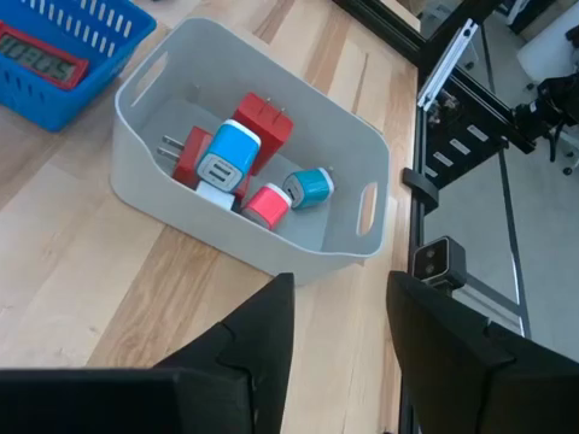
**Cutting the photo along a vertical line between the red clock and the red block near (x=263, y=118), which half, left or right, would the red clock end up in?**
left

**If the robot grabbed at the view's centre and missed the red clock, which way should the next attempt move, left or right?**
left

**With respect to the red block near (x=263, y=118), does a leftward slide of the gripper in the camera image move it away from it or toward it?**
toward it

